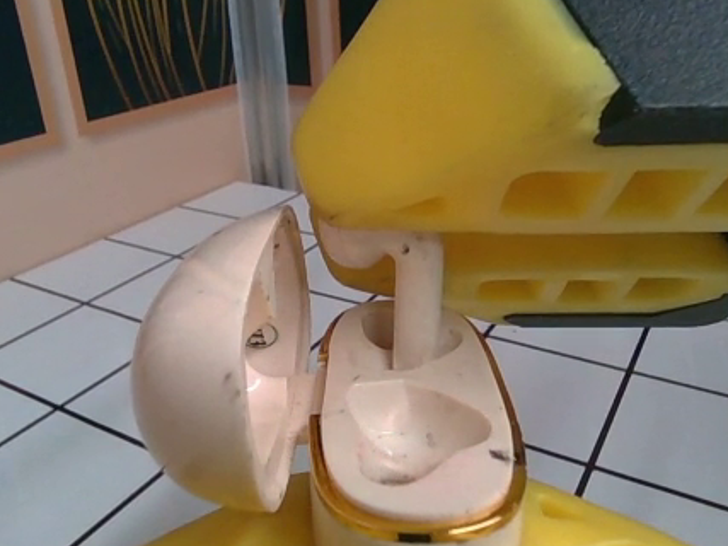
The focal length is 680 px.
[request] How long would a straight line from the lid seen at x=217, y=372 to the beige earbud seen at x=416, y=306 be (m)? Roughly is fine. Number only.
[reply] 0.03
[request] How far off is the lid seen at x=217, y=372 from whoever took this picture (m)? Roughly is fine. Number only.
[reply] 0.06
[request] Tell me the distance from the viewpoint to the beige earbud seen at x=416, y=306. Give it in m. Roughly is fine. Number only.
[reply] 0.09
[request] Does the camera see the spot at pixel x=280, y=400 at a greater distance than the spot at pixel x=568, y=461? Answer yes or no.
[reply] No
